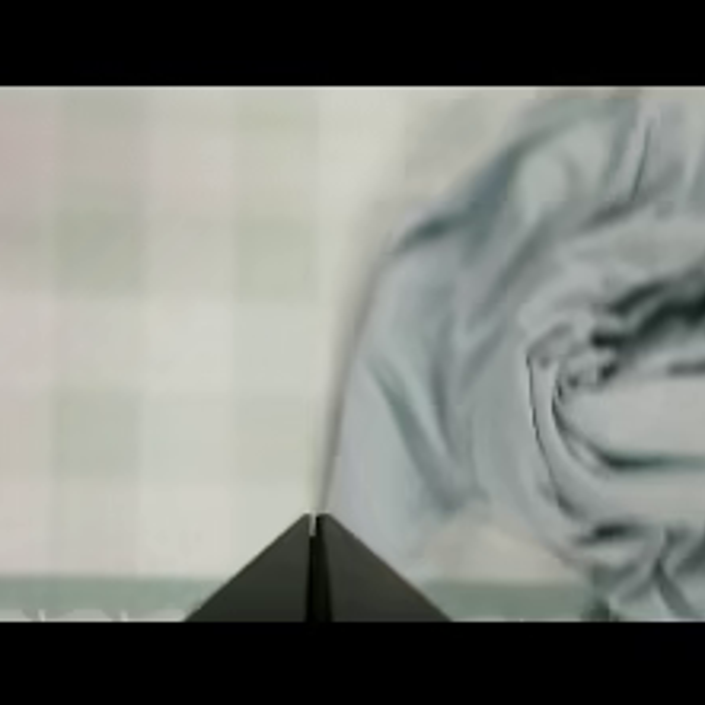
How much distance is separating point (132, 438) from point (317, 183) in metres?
0.15

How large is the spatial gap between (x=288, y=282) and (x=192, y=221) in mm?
53

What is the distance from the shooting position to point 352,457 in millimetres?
334

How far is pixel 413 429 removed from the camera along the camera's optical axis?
1.115 feet

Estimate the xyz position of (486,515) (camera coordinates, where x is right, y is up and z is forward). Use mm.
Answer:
(61, -75, 337)

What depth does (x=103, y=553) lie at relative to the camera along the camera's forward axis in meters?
0.31

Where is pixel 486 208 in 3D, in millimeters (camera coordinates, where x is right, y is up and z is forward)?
(65, 70, 365)

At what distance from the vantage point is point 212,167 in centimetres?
35.0

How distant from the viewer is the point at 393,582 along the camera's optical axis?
14.7cm

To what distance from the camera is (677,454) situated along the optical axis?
35.1cm

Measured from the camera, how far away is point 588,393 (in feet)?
1.15

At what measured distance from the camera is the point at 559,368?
13.85 inches

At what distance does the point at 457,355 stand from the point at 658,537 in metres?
0.12

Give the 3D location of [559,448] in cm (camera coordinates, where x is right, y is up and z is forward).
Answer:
(9.6, -4.4, 34.3)

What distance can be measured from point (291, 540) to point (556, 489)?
0.660 ft

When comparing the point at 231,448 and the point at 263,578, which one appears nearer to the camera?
the point at 263,578

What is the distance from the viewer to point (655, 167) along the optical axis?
372 millimetres

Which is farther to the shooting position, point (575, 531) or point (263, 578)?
point (575, 531)

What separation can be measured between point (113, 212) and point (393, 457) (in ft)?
0.57

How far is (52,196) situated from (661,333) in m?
0.30
